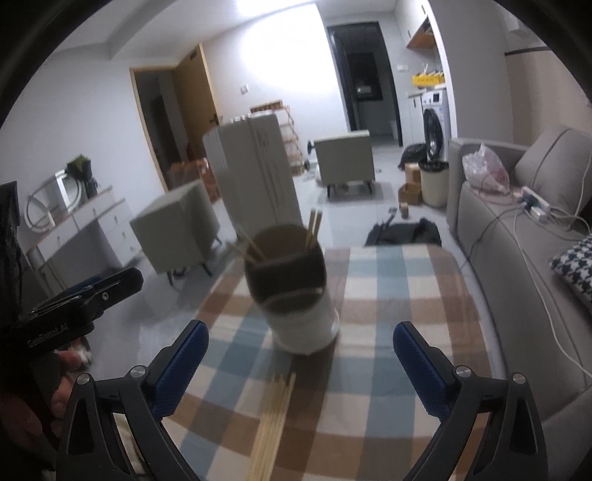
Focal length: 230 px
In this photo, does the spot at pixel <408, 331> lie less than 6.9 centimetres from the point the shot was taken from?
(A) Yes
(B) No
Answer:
B
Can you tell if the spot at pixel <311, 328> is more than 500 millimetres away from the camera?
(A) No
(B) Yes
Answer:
A
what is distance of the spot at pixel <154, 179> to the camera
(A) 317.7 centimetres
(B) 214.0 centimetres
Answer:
B
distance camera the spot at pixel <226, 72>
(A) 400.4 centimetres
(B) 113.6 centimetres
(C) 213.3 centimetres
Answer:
C
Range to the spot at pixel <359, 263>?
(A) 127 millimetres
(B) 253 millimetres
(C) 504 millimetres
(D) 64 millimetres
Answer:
C
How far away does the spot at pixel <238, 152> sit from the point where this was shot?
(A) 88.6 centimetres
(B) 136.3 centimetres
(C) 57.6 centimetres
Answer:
A
